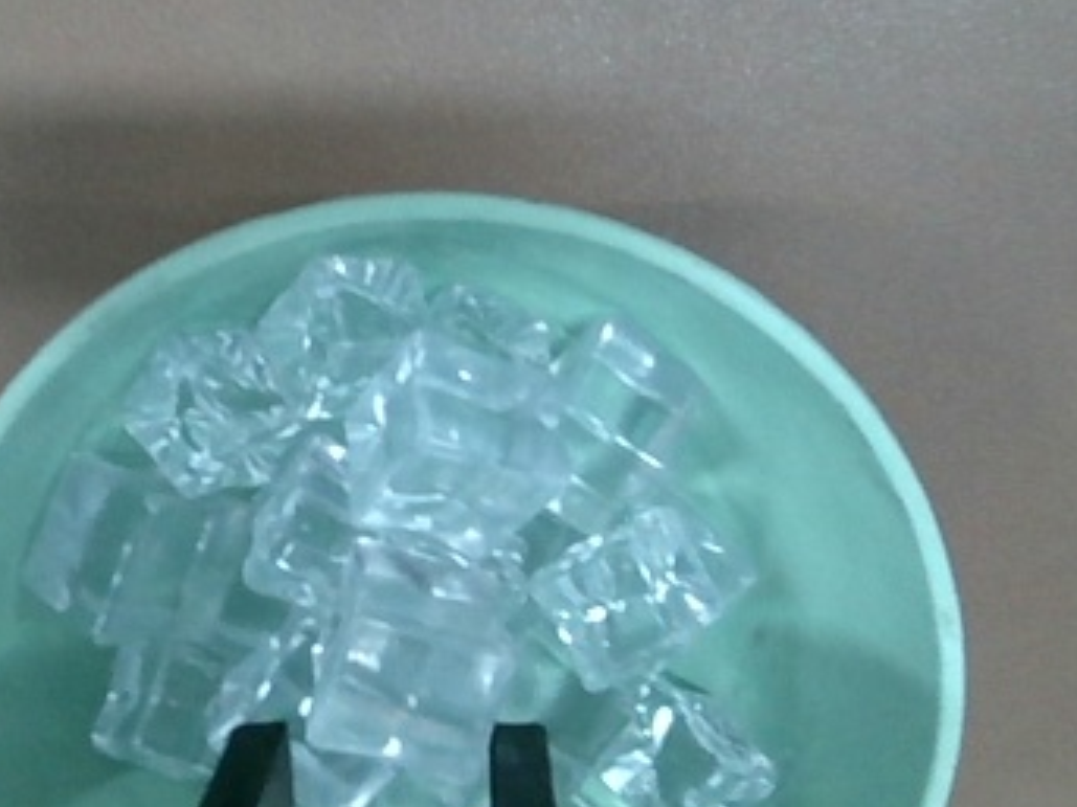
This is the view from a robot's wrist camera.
Operator: Can I get the width of the ice located at (343, 315)?
Robot: 0.7 inches
Operator: Next: overall length of the ice located at (343, 315).
Robot: 1.0 inches
Operator: Distance from the ice located at (343, 315) to the bowl located at (830, 660)?
Robot: 3.4 inches
